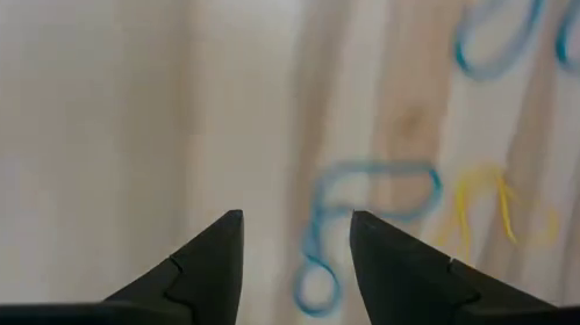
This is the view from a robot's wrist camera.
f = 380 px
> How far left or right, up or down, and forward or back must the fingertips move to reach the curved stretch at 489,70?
11.3 cm to the right; 3.3 cm up; 11.3 cm forward.
